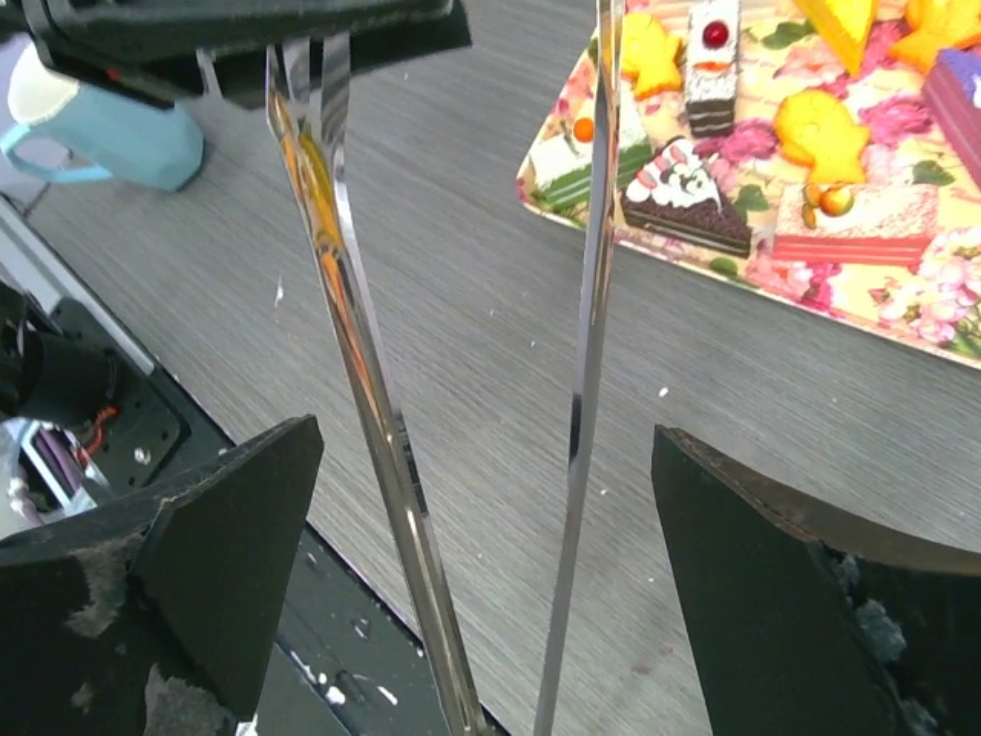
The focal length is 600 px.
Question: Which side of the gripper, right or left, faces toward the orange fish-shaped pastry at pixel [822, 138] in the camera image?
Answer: Right

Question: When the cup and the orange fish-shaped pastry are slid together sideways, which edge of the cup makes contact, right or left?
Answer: Right

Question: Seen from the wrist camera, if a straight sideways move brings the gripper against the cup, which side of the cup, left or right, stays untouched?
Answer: Left

